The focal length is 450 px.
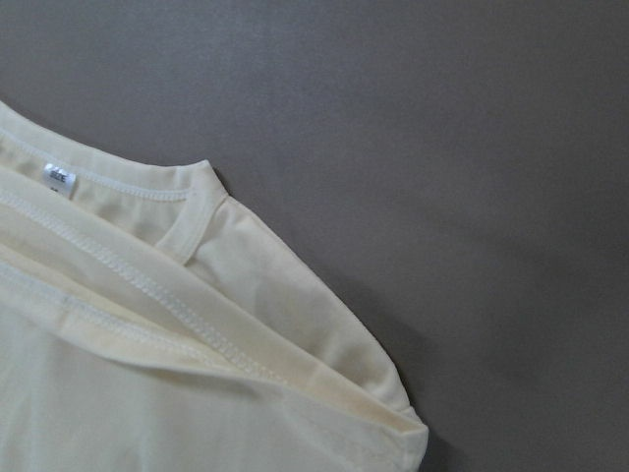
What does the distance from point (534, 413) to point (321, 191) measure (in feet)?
0.380

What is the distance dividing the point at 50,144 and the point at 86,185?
31 mm

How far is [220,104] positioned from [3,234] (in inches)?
5.01

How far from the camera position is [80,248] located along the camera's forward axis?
0.211 meters

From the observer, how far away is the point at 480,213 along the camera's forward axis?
0.571 ft

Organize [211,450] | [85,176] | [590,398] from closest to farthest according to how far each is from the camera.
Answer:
[590,398] → [211,450] → [85,176]

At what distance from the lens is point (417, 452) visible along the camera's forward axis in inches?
6.47

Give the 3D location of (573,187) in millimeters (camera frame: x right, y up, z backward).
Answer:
(94, 17, -166)

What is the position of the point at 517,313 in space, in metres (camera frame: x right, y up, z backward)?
(0.074, -0.029, -0.167)

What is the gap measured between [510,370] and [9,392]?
228 mm

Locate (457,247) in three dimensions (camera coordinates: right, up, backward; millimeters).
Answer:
(55, -5, -175)

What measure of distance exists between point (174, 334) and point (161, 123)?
9.8cm

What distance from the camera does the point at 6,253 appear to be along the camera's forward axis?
22.2 centimetres

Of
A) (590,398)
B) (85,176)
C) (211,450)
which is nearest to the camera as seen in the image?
(590,398)

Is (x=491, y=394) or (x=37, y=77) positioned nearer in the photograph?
(x=491, y=394)

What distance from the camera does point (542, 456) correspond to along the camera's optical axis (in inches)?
6.36

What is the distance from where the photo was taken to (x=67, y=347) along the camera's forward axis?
21.5cm

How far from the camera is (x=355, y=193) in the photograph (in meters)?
0.187

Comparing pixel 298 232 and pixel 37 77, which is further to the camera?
pixel 37 77

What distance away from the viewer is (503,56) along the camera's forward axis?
0.578ft

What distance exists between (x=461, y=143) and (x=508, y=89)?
26 mm

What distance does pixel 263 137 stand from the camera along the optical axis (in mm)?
200

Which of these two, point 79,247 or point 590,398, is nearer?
point 590,398
